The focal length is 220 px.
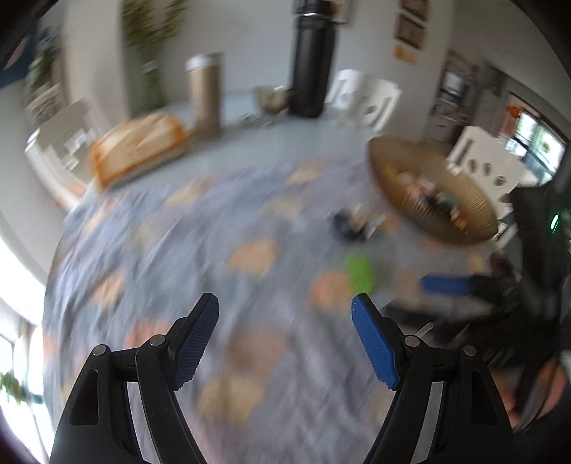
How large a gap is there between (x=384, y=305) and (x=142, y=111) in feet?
3.215

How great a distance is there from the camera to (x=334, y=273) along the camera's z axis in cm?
23.0

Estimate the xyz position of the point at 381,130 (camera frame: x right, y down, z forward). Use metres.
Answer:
(0.357, -0.394, 0.673)

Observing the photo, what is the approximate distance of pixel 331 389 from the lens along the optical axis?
0.150m

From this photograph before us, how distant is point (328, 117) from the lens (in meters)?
0.607

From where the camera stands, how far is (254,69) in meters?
0.754

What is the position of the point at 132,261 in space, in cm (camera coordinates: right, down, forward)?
(-17.3, 2.6, 20.9)

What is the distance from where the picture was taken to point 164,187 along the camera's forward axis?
303 millimetres

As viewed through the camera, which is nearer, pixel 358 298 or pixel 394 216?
pixel 358 298

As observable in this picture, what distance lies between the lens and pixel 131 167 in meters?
0.302

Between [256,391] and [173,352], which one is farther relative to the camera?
[256,391]

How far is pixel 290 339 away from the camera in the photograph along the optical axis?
17.9 centimetres

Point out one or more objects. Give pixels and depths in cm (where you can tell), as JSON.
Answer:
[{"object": "green toy", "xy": [359, 273], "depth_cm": 20.1}, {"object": "doll", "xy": [352, 224], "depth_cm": 23.6}, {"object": "bowl", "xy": [392, 178]}]

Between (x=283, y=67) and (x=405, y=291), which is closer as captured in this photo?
(x=405, y=291)

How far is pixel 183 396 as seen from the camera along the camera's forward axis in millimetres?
131

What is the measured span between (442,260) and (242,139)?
0.441 meters

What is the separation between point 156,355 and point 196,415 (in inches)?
4.70

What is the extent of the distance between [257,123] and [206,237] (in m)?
0.390
